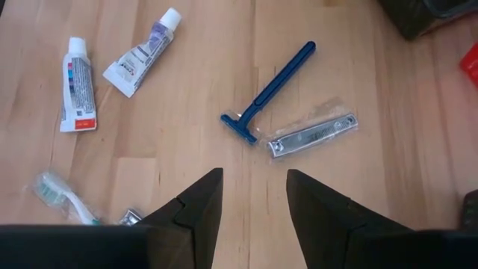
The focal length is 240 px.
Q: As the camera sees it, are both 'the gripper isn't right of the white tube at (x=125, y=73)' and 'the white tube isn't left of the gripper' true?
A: no
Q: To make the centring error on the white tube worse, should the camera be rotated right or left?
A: right
